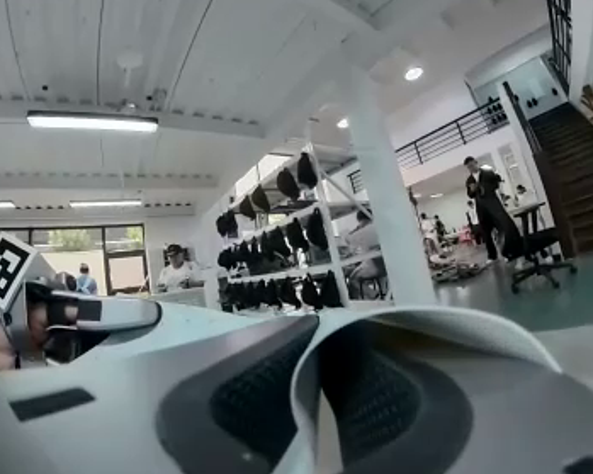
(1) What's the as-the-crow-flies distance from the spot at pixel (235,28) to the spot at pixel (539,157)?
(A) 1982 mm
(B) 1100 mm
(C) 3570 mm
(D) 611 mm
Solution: C
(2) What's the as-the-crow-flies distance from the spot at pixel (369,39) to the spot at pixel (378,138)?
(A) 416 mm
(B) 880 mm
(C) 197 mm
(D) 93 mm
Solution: B
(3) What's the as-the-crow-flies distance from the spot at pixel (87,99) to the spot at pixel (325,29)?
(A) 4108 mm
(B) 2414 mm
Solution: B
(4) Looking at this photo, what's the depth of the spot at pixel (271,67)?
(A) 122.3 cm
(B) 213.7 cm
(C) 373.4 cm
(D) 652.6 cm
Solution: B
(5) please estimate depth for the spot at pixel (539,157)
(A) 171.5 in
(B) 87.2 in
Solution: B
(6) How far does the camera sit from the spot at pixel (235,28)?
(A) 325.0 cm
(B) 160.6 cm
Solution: B
